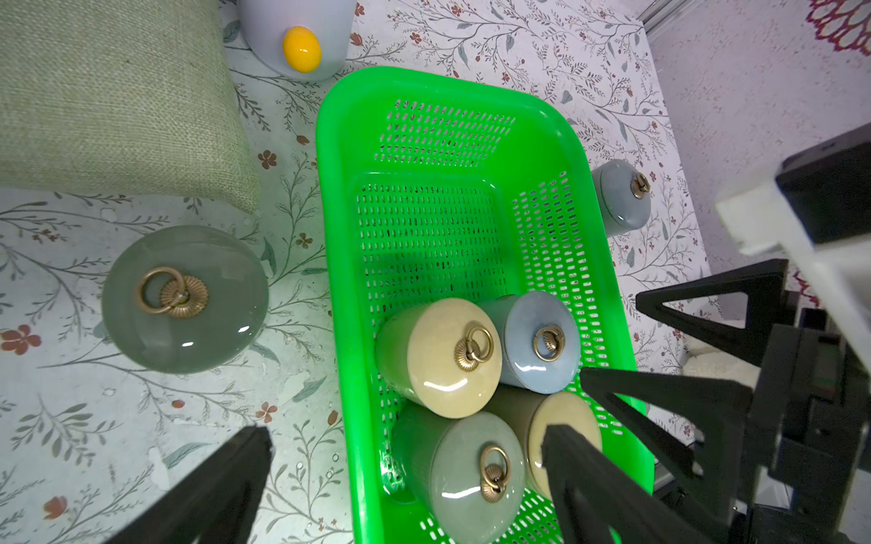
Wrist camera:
Moving the grey-green tea canister seen at column 186, row 329 the least distance sideways to touch a side border, which border, right or left, would it touch?
Answer: Left.
Reading the image line by line, starting at the top like a page of text, which of the grey-green tea canister seen at column 186, row 329 or the green canister seen at column 461, row 459 comes earlier?
Answer: The grey-green tea canister.
Shifting the gripper to the camera's left: is that moving closer to the grey-green tea canister seen at column 186, row 329?
Answer: Yes.
